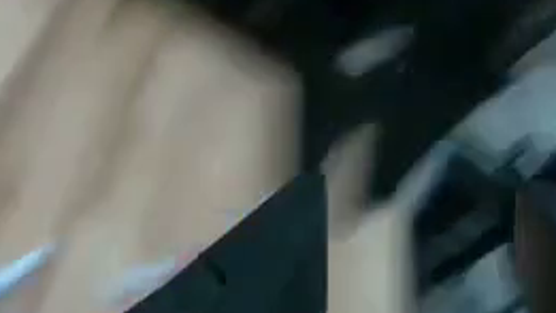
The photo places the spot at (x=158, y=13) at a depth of 0.701 metres.
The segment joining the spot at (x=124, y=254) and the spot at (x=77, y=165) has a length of 0.078 metres.
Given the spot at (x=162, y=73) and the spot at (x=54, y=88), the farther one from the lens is the spot at (x=162, y=73).
